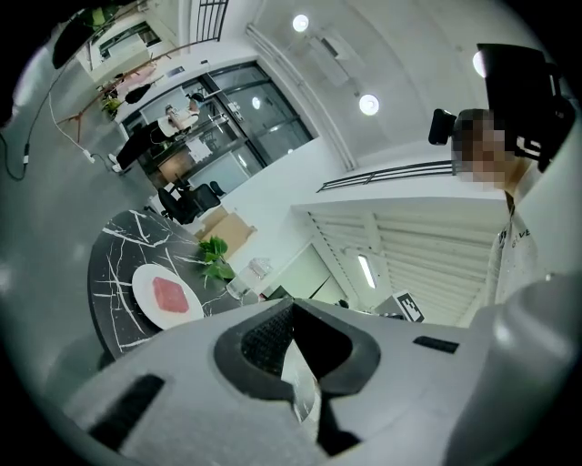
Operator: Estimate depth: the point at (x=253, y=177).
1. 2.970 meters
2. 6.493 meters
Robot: 1. 2.970 meters
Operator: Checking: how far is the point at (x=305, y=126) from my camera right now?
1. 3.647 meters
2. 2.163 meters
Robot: 1. 3.647 meters
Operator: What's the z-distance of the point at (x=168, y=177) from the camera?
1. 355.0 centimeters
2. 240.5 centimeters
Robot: 2. 240.5 centimeters
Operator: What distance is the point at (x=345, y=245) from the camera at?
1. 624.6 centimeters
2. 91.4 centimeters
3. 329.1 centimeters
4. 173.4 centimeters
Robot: 3. 329.1 centimeters
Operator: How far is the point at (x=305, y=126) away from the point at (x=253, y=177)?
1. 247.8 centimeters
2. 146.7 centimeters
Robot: 1. 247.8 centimeters
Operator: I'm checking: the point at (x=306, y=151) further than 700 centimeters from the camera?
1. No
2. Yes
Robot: 1. No
